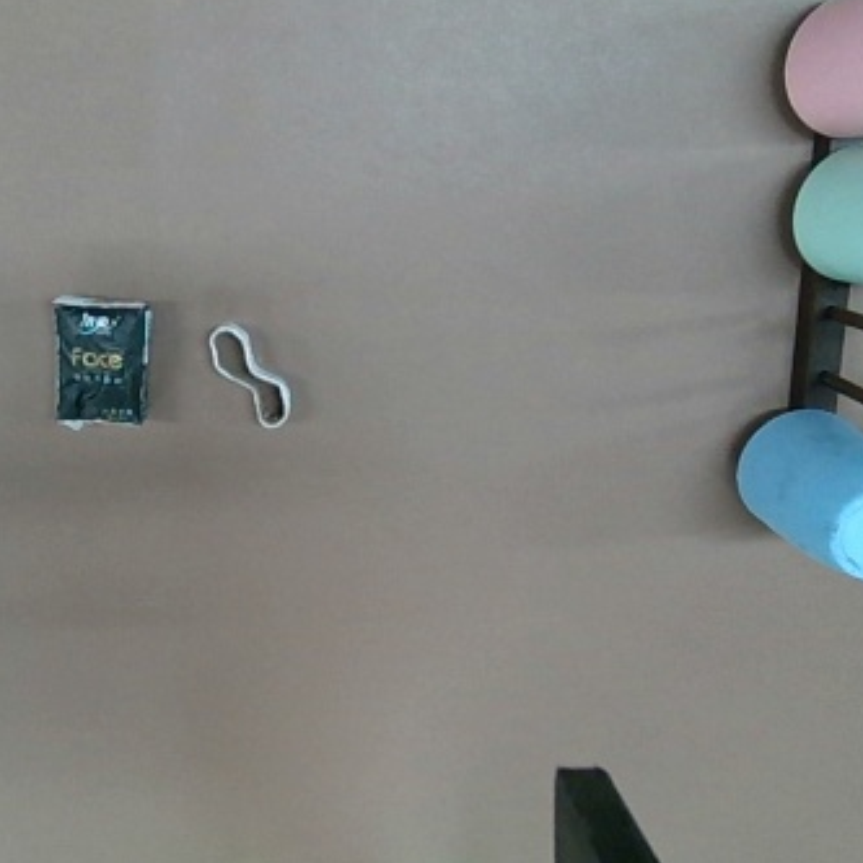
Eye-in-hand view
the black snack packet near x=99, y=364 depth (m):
0.588
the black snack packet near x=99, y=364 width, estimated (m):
0.053
